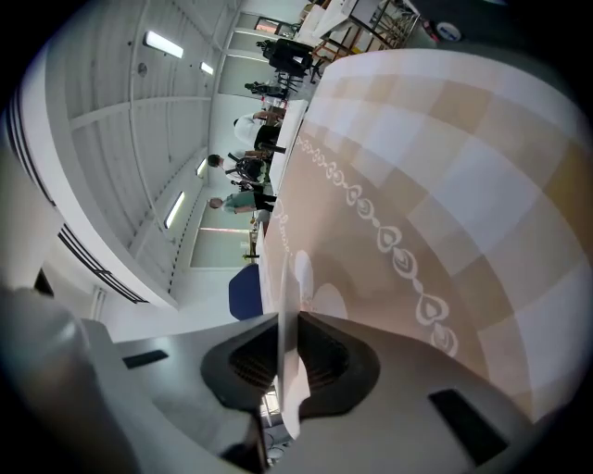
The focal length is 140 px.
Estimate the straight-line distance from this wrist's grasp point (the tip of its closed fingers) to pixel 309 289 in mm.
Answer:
80

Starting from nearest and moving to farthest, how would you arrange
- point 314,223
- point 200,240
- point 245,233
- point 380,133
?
1. point 380,133
2. point 314,223
3. point 200,240
4. point 245,233

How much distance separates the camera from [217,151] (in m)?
4.313

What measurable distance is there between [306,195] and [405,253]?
0.496 ft

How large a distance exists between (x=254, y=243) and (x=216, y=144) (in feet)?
13.309

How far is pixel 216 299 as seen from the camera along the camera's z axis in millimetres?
3057

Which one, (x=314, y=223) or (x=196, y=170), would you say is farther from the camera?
(x=196, y=170)

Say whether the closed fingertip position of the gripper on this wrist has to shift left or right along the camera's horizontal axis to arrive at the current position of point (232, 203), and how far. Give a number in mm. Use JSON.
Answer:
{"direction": "left", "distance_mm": 1240}

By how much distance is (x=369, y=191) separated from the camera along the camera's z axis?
9.7 centimetres

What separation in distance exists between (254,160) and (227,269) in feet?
10.183

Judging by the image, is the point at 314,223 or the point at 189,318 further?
the point at 189,318

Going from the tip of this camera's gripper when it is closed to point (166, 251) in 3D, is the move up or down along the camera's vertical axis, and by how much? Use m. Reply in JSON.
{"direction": "down", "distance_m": 0.170}

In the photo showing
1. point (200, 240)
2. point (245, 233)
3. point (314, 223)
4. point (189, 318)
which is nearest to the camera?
point (314, 223)

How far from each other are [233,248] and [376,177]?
4.607m

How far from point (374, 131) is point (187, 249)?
475.4 cm

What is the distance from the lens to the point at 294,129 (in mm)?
732

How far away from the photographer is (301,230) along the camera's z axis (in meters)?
0.207

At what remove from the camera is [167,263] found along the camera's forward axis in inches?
102.56

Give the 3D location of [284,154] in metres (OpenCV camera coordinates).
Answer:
(-0.081, -0.603, 0.867)

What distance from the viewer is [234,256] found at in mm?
4045

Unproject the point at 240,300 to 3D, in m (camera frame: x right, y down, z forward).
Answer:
(-0.397, 0.415, 0.909)

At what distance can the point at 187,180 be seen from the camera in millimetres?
3314

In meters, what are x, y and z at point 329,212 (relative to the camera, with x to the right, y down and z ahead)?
(0.035, -0.031, 0.145)

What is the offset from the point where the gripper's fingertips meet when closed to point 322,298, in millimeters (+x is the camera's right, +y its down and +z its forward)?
(37, 12, 45)

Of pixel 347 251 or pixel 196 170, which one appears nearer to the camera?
pixel 347 251

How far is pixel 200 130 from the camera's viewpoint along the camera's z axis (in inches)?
134.96

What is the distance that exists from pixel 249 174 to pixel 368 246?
189.9 cm
